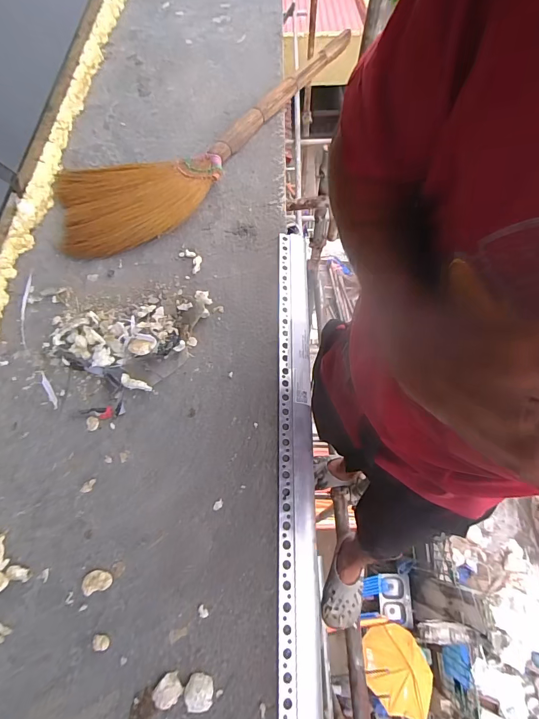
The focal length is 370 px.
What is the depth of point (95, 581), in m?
0.408
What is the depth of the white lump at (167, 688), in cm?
36.2
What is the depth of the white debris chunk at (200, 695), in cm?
36.2
